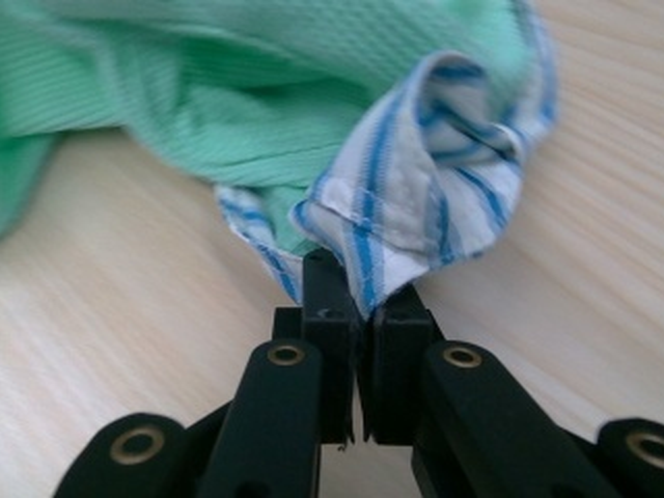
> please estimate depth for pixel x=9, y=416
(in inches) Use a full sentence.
Along the camera's viewing axis, pixel x=9, y=416 is 4 in out.
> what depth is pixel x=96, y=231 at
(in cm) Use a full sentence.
The depth of pixel x=96, y=231 is 13 cm.
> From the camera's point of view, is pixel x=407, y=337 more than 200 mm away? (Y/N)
N
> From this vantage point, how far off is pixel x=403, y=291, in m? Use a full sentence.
From the lens, pixel x=403, y=291 is about 0.08 m away.
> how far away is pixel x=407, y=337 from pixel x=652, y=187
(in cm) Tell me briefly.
Straight-line distance, pixel x=652, y=187 to pixel x=407, y=337: 12 cm.
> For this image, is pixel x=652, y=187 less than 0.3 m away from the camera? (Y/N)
Y
